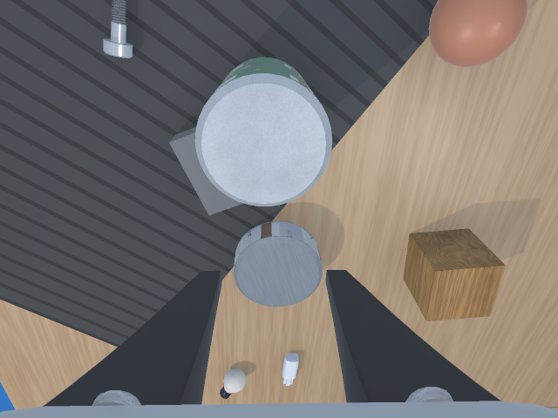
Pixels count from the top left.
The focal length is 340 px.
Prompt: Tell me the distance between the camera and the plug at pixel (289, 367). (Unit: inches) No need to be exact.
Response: 16 inches

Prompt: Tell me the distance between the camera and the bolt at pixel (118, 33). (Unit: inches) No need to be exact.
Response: 9 inches

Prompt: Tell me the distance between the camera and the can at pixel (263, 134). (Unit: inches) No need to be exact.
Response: 7 inches

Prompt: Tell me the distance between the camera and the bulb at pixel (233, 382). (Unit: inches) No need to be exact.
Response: 16 inches

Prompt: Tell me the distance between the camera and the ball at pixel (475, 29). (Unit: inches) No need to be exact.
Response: 8 inches

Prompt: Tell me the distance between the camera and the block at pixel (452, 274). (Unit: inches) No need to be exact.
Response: 11 inches

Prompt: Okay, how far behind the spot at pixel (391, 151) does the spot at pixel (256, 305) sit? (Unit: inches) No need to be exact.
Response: 3 inches

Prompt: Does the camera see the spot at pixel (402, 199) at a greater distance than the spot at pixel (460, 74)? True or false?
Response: True

